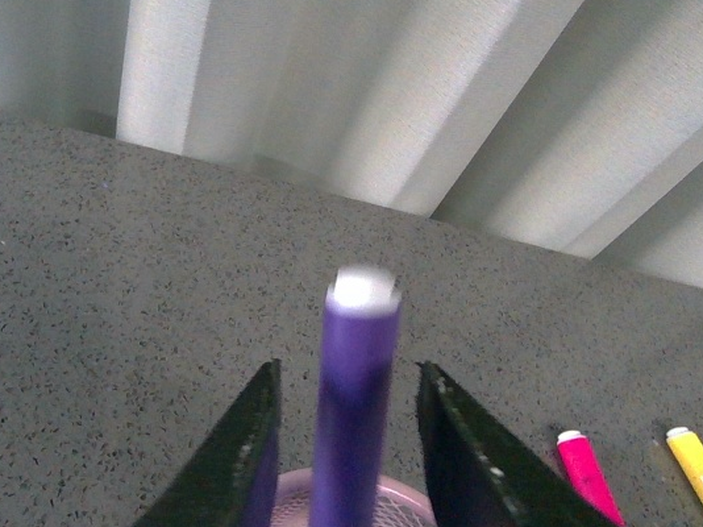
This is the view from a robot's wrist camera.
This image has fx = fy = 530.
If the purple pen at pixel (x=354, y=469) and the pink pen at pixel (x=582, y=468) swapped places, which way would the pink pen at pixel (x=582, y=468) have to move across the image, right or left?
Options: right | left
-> left
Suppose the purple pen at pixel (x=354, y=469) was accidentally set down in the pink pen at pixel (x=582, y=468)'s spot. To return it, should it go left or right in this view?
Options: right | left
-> left
